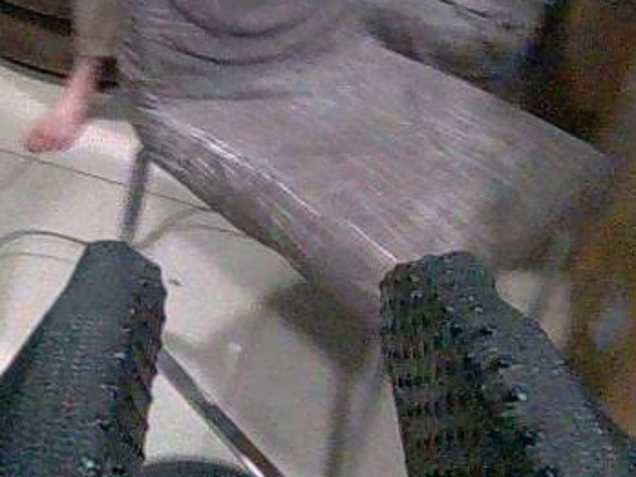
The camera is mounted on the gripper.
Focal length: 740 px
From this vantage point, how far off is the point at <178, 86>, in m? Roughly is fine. 0.84 m
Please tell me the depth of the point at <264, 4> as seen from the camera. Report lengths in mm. 895 mm
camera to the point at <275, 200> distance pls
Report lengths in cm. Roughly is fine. 73 cm
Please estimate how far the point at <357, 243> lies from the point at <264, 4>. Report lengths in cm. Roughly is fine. 37 cm
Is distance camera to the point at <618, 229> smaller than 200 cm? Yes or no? yes
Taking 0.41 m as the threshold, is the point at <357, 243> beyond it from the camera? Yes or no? yes
